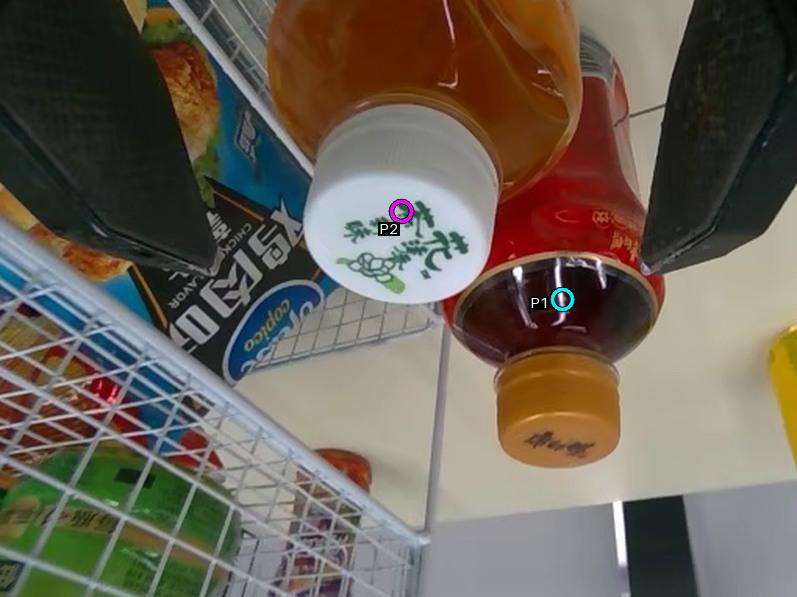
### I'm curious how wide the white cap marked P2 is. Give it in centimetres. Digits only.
2.8

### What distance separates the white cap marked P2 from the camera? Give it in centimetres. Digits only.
9.1

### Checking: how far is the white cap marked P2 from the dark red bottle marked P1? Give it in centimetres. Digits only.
7.3

